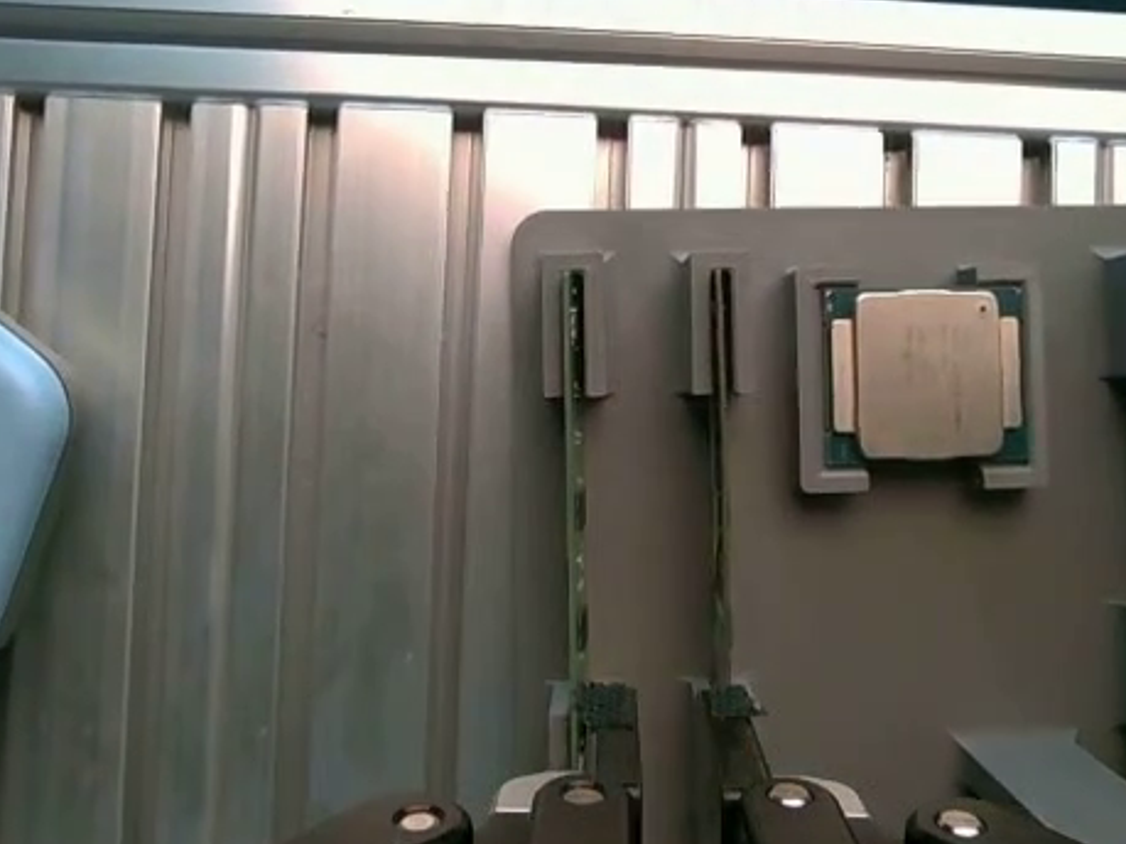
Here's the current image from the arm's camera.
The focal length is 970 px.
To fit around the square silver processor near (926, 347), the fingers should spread 38 millimeters.
